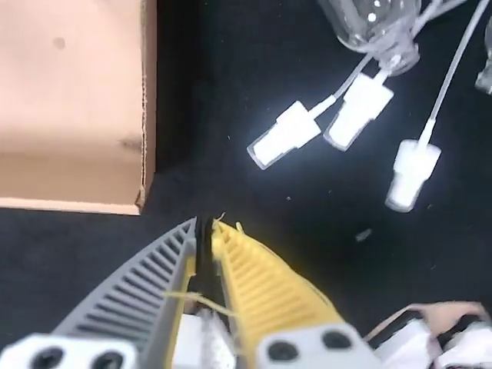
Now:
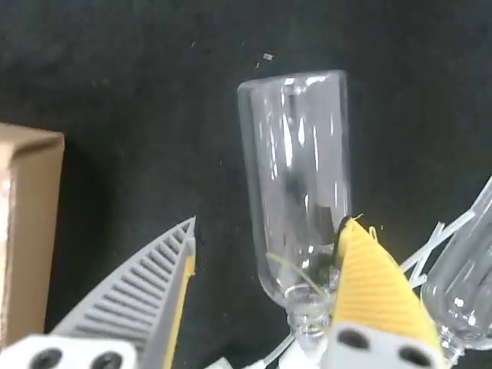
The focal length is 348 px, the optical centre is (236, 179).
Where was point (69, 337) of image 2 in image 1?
on the gripper
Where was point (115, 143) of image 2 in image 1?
out of view
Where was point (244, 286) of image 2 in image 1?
[311, 46]
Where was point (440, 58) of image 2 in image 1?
out of view
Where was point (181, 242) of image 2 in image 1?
on the gripper
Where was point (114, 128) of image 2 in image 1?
out of view
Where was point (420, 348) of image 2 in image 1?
on the gripper
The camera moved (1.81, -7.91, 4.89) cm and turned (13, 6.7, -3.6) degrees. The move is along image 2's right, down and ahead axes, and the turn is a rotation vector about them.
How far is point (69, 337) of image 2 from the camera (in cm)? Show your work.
In image 1: it moves with the camera, so can't triangulate
Estimated depth ≈ 7.7 cm
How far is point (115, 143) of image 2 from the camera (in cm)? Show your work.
In image 1: out of view, so can't triangulate
Estimated depth ≈ 15.4 cm
